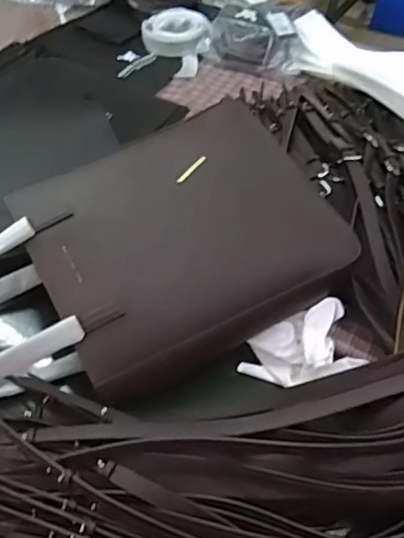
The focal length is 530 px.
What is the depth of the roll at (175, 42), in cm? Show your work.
Edges: (177, 7), (176, 78)
Actual size ≈ 15.4 cm
Apparent size = √((177 − 176)² + (78 − 7)²) = 71 px
Depth = focal length × actual size ÷ apparent size = 530 × 15.4 ÷ 71 = 115.0 cm
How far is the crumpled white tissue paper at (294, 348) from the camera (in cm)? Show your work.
Edges: (239, 365), (336, 322)
Actual size ≈ 13.7 cm
Apparent size = √((336 − 239)² + (365 − 322)²) = 106 px
Depth = focal length × actual size ÷ apparent size = 530 × 13.7 ÷ 106 = 68.5 cm
